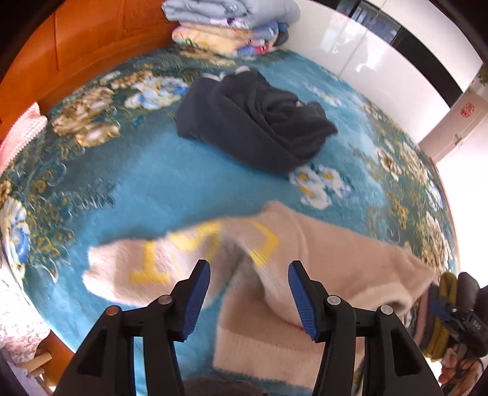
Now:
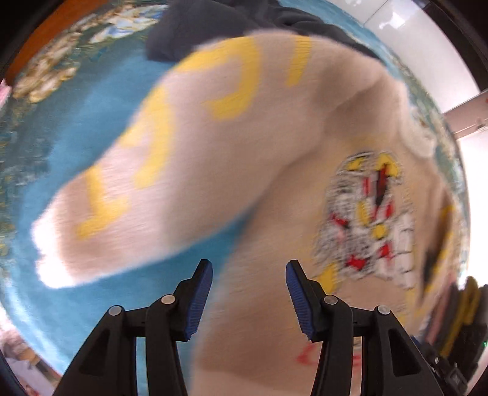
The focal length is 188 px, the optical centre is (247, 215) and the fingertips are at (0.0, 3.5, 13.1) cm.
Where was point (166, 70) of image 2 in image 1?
[196, 149]
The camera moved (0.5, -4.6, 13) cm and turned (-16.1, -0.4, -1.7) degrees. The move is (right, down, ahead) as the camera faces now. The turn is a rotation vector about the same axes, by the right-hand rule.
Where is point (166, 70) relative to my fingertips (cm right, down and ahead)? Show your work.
Same point in image 1: (196, 149)
Lens distortion: too large to triangulate
Depth by eye: about 16.3 cm
Right of the camera: about -9.9 cm
Down from the camera: about -17.7 cm
From the fingertips = (right, down, depth) - fingertips = (-9.9, -17.7, 16.3) - (0.0, 3.5, 13.1) = (-9.9, -21.2, 3.2) cm
Would the fingertips close on that exact spot? no
